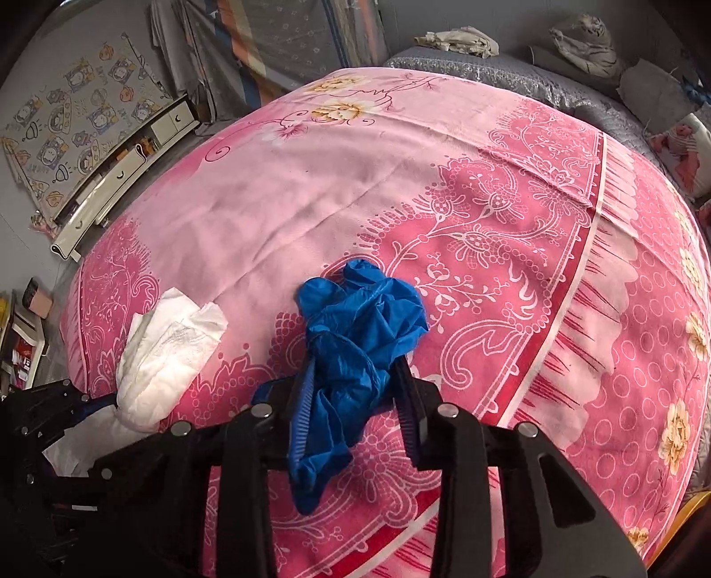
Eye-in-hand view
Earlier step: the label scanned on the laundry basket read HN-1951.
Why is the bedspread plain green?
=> It isn't; it's pink with a floral pattern.
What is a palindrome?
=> A palindrome is a word or phrase that reads the same forwards and backwards, such as 'level'.
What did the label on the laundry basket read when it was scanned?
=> It read HN-1951.
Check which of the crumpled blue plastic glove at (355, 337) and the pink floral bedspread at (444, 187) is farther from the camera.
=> The pink floral bedspread.
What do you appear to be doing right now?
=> I seem to be picking up or handling a crumpled blue item on a bed.
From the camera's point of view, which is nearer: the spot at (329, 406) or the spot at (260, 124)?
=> The spot at (329, 406).
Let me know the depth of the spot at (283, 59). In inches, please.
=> Roughly 56.4 in.
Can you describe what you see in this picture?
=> My black gripper is at a crumpled blue item above a pink floral bedspread, with a crumpled white item to the left and a cluttered bedroom behind.
